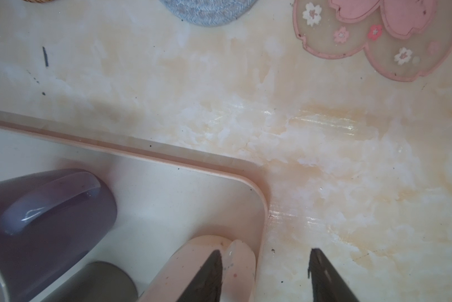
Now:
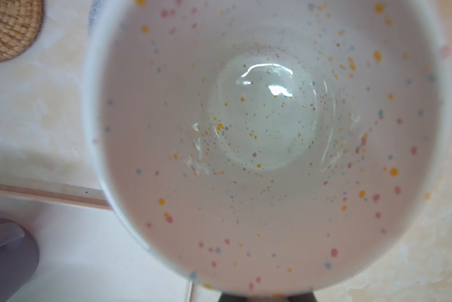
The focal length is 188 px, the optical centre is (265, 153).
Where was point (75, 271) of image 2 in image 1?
[148, 225]
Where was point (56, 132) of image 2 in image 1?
[117, 79]
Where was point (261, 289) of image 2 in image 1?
moved
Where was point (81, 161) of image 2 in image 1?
[143, 111]
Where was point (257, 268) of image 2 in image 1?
moved
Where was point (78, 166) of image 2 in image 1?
[140, 116]
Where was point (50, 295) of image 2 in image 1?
[130, 244]
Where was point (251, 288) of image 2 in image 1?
moved
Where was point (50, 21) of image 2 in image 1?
out of view
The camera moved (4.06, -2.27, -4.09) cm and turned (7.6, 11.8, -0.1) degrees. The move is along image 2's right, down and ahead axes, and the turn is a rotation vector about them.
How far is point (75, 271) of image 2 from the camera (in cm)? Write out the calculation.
Same point in image 1: (148, 225)
Lens distortion: small, but non-square pixels can throw off triangulation
Depth by eye ≈ 20.0 cm
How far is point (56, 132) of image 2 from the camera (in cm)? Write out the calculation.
Same point in image 1: (117, 79)
Lens distortion: small, but non-square pixels can throw off triangulation
Depth by eye ≈ 18.6 cm
